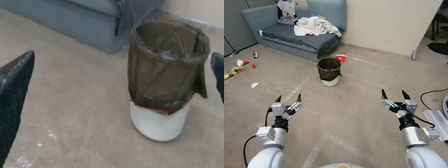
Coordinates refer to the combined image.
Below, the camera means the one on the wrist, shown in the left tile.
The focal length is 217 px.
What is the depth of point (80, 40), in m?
1.224
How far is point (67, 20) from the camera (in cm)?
123.2
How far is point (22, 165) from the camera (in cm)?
61.8
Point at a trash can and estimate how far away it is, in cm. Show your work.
Location: (165, 79)
Edge pixels: (127, 77), (205, 82)
Size in the image = √((205 - 127)² + (82 - 77)²) = 78 px
Actual size ≈ 23.9 cm
Depth = focal length × actual size / size in the image = 217 × 23.9 / 78 = 66.5 cm
